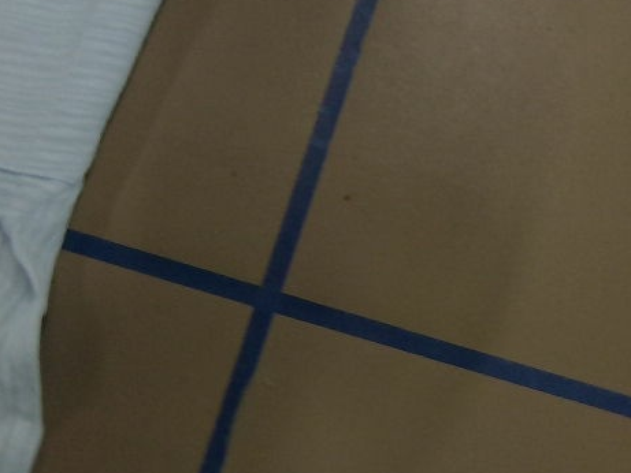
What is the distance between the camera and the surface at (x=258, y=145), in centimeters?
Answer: 30.2
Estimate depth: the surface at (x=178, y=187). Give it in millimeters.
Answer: 300
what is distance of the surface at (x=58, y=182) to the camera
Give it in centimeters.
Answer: 28.6
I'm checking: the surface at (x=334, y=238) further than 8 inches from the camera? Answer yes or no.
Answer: Yes
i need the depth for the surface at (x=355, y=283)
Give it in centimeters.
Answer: 29.8
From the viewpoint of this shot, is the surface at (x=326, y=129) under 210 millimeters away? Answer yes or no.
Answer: No
